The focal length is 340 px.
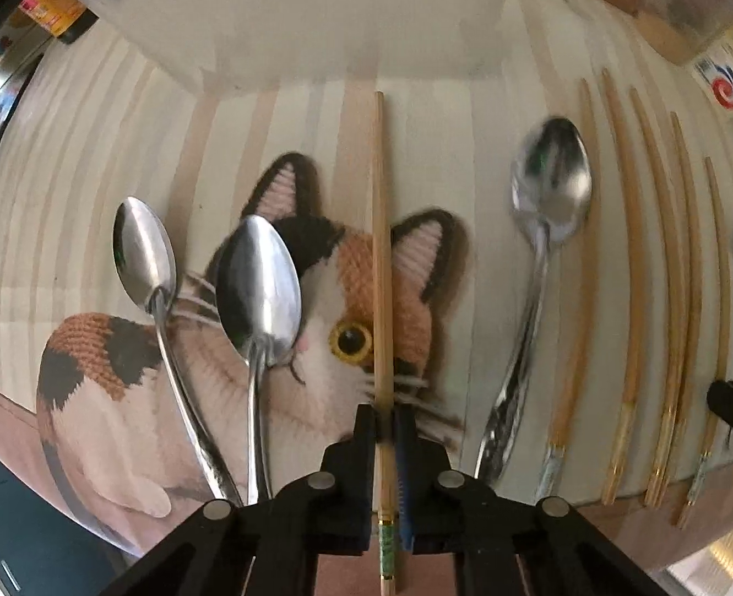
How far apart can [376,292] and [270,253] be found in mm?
41

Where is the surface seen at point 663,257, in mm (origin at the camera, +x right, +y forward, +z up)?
(146, 119, 24)

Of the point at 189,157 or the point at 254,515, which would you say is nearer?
the point at 254,515

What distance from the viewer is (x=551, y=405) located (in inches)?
4.68

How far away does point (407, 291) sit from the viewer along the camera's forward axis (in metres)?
0.13

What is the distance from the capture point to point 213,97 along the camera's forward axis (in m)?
0.14

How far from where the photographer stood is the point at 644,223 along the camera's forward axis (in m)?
0.12

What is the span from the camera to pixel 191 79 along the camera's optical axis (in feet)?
0.48

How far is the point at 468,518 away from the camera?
0.06m

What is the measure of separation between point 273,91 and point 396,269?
10.7cm

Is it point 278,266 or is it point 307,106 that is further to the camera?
point 307,106

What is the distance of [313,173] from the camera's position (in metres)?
0.13

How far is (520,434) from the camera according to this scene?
11.9cm

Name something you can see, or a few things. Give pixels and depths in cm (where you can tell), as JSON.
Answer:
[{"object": "cat-patterned mat", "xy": [120, 392], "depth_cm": 13.4}, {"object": "larger ornate-handled spoon", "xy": [550, 183], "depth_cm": 11.3}, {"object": "striped bench", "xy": [434, 116], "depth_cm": 13.2}, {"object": "green band", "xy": [387, 550]}]

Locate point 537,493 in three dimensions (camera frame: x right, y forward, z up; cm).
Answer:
(7.4, 11.5, -8.3)

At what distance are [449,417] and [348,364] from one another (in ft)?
0.14

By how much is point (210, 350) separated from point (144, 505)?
104 mm
